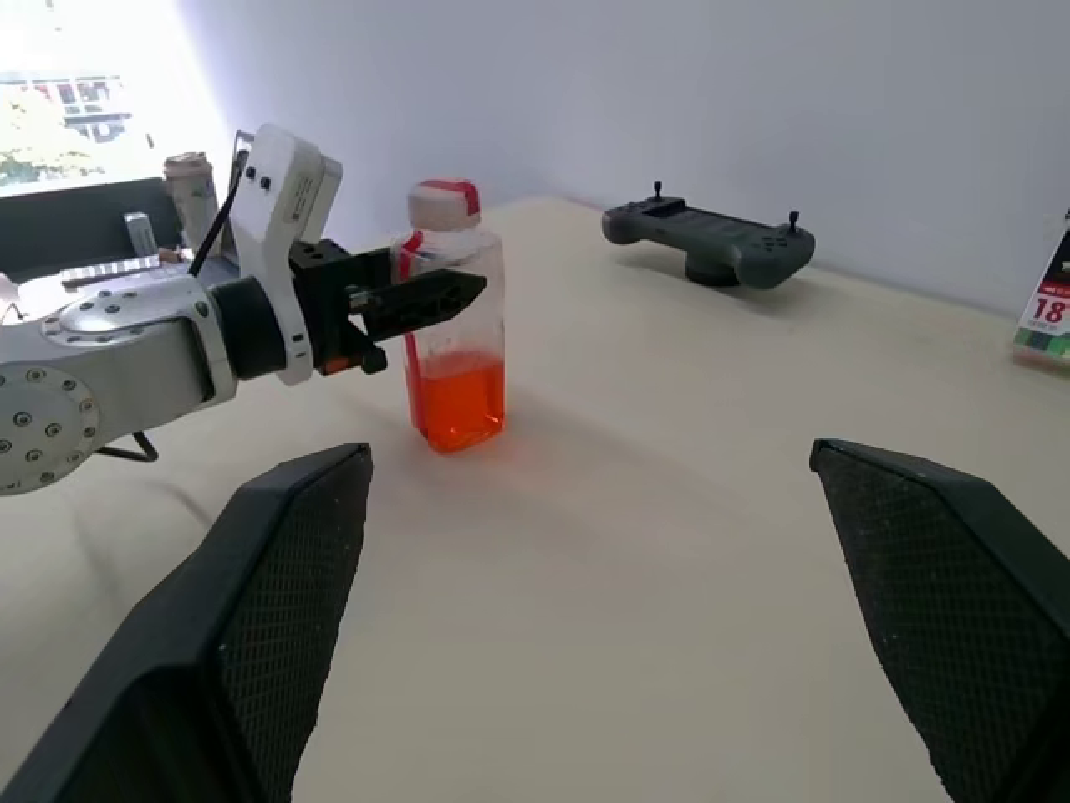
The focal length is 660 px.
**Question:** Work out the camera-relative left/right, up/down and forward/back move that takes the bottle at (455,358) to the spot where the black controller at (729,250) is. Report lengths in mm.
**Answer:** 211 millimeters to the right, 105 millimeters up, 181 millimeters forward

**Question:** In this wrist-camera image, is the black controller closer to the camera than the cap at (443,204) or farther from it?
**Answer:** farther

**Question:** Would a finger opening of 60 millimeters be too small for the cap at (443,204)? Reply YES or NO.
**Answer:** NO

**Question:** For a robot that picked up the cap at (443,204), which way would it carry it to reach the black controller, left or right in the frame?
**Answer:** right

